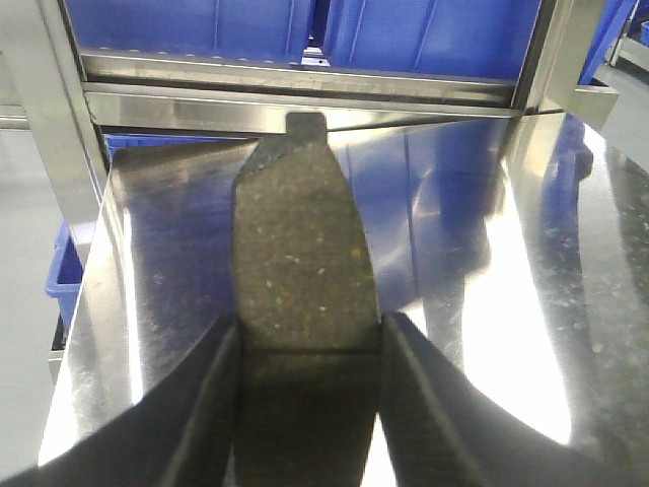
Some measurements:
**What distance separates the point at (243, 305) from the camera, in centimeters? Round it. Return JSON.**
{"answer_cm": 11}

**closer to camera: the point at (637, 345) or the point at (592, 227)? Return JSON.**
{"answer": "point at (637, 345)"}

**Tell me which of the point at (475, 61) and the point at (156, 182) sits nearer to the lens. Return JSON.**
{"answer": "point at (156, 182)"}

